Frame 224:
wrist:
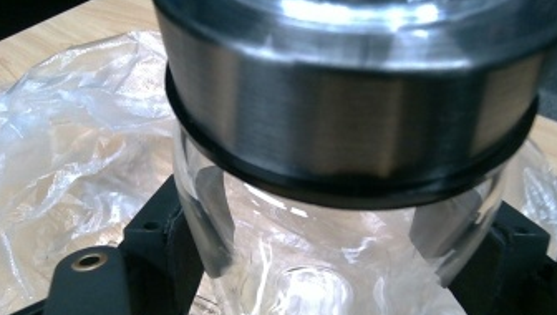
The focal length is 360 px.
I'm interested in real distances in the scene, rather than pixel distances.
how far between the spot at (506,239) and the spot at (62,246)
Roughly 0.245 metres.
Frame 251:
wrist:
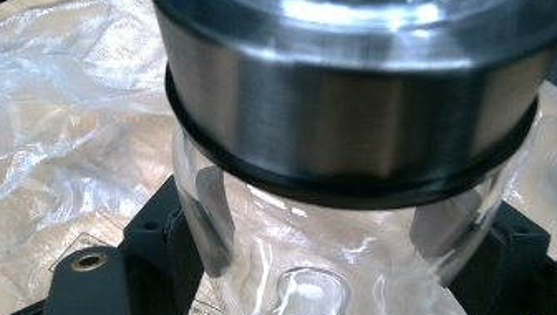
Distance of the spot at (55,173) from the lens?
Roughly 0.213 metres.
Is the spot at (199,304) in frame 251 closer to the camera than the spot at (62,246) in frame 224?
Yes.
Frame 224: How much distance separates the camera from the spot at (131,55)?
Roughly 0.216 metres.
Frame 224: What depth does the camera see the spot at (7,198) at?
Roughly 0.199 metres.
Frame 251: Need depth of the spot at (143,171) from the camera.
Roughly 0.239 metres.
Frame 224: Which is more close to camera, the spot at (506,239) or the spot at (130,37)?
The spot at (506,239).
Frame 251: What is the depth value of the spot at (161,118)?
Roughly 0.268 metres.
